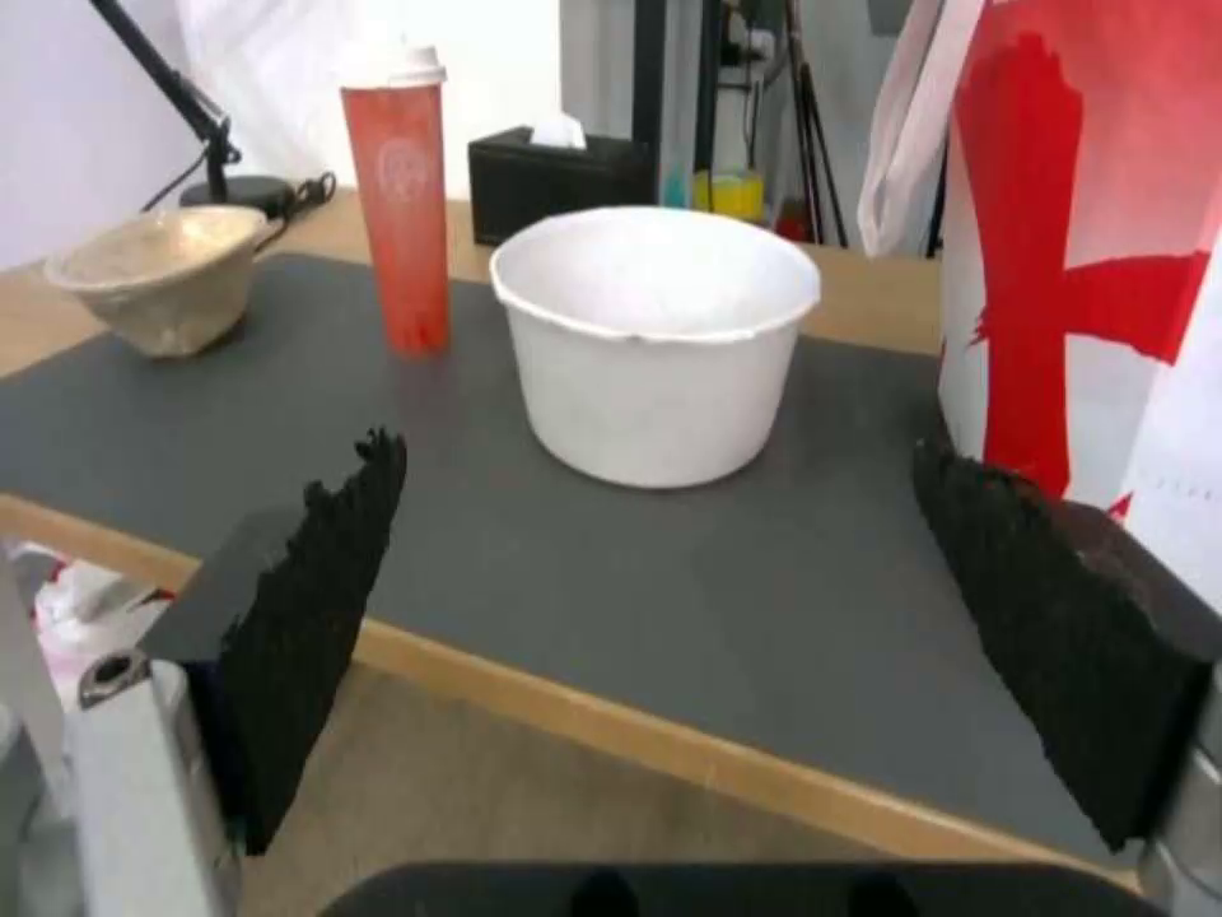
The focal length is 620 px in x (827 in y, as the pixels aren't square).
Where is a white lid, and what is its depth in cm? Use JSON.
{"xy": [402, 68], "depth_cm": 46.1}
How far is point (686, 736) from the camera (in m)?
0.294
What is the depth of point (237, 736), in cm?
7.2
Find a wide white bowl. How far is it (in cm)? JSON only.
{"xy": [656, 338], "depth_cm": 35.0}
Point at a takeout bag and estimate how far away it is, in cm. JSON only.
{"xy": [1094, 254], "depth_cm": 24.1}
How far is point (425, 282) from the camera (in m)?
0.531
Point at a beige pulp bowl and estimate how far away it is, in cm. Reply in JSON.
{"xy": [158, 277], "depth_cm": 47.6}
